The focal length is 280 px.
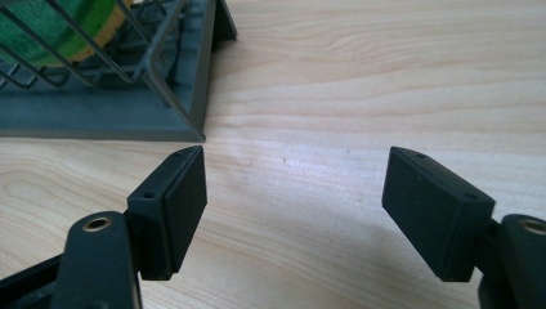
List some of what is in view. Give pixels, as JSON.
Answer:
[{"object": "green sponge", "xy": [70, 26]}]

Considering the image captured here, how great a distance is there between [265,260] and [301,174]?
1.83 inches

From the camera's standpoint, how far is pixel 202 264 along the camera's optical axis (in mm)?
138

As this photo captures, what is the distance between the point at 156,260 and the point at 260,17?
0.202 m

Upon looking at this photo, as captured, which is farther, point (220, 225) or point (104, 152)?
point (104, 152)

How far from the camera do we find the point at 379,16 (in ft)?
0.616

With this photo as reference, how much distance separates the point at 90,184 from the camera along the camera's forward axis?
0.595 feet

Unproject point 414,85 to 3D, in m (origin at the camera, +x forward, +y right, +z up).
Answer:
(0.156, 0.079, 0.038)

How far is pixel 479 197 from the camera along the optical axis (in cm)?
6.7

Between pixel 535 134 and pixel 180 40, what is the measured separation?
193mm

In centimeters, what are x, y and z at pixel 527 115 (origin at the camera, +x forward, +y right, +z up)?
(13.3, 12.2, 1.9)

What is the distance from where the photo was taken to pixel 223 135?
172mm

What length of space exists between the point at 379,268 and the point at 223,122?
0.388ft

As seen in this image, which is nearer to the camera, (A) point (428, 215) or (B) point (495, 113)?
(A) point (428, 215)

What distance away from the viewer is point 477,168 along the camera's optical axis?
0.127 meters

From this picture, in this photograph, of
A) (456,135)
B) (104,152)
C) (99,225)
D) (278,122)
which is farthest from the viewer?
(104,152)

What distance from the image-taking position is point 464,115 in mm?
140

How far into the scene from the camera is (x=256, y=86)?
18.5 cm
